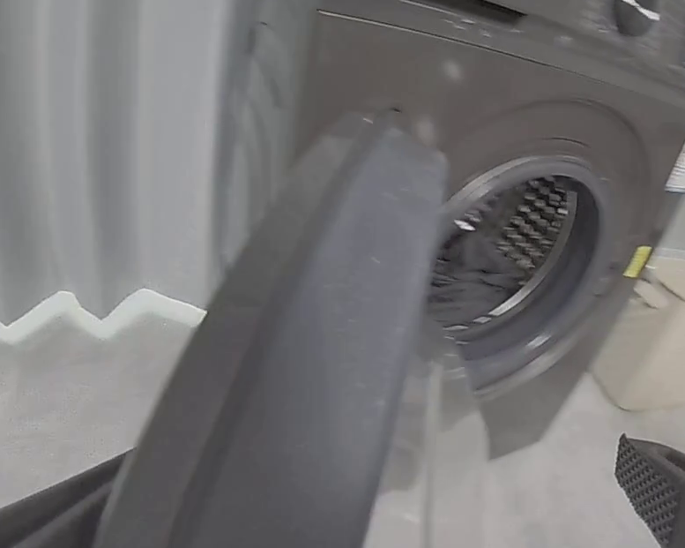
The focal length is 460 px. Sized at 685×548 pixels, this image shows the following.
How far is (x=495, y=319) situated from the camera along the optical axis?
674 mm

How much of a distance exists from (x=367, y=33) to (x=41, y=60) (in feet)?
2.16

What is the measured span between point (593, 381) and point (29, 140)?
138.2cm

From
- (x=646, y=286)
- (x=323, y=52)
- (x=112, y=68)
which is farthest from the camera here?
(x=646, y=286)

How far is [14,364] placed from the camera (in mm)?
821

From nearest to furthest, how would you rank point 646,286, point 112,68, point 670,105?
point 670,105, point 112,68, point 646,286

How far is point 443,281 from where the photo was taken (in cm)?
64.1

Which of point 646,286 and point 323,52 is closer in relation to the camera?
point 323,52

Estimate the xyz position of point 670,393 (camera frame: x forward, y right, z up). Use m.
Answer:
(0.981, 0.818, -0.325)

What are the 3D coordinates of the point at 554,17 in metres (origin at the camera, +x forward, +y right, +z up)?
(0.323, 0.177, 0.215)

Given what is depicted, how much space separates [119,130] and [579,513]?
1.12m

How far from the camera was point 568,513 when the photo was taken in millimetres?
767

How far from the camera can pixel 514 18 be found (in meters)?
0.32

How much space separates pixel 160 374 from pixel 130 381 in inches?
2.33

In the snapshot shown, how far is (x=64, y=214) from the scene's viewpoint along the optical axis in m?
0.83

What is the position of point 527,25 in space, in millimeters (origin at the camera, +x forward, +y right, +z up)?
(327, 152, 206)

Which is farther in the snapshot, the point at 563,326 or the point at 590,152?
the point at 563,326

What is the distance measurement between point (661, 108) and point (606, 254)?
216 millimetres

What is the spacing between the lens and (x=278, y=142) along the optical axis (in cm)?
38.6

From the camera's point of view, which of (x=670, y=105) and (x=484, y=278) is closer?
(x=670, y=105)

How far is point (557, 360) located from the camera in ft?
2.26

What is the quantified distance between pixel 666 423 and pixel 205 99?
1.30 meters

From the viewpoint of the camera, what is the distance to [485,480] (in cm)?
81.6
